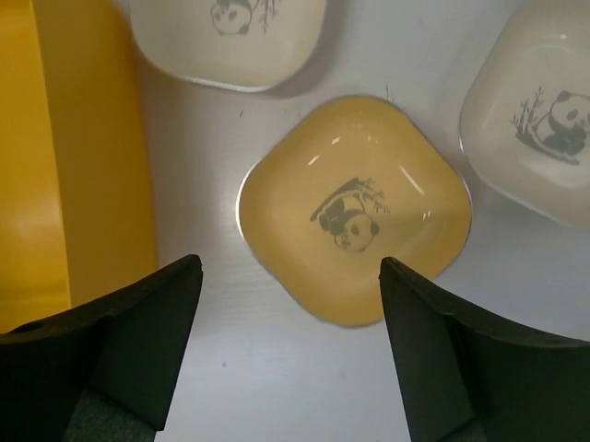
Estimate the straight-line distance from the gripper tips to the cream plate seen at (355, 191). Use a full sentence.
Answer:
From the end effector fingertips to the cream plate seen at (355, 191) it is 0.147 m.
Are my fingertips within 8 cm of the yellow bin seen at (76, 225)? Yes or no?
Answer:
No
